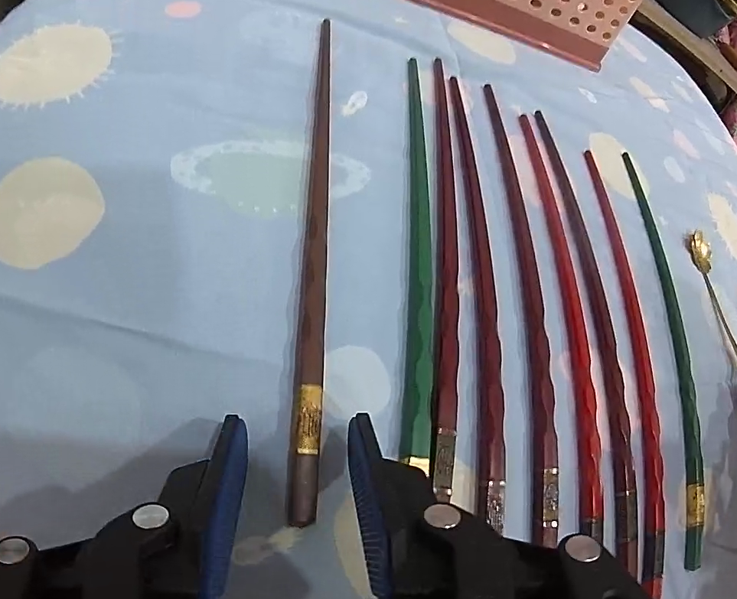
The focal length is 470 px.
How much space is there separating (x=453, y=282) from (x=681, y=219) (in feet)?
0.674

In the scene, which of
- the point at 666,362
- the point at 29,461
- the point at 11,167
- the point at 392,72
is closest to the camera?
the point at 29,461

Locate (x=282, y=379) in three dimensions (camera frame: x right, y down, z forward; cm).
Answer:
(-2.4, 2.3, 13.3)

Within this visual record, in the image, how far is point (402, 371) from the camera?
0.147 meters

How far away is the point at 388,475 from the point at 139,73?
187mm

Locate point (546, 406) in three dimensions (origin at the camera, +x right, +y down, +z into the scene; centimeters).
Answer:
(6.4, 3.7, 15.5)

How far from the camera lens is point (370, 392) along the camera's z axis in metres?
0.140

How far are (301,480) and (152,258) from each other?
0.267 ft

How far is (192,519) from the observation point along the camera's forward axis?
73 mm

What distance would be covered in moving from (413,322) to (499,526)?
72mm

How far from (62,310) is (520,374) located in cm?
15.3

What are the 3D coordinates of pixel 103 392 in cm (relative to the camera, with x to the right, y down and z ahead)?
(-7.2, 2.6, 11.3)

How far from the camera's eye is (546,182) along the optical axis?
0.212 meters

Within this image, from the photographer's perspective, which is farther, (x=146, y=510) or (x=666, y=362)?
(x=666, y=362)

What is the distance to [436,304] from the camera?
164 mm

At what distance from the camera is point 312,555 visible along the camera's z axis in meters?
0.113

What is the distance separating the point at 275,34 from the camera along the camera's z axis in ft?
0.686

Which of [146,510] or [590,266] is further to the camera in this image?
[590,266]

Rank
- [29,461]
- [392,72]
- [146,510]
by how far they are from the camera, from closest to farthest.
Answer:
[146,510], [29,461], [392,72]

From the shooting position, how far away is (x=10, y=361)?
106 mm

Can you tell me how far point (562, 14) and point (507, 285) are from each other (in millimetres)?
246

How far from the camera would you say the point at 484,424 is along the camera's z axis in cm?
14.7

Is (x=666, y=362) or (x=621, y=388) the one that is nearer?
(x=621, y=388)
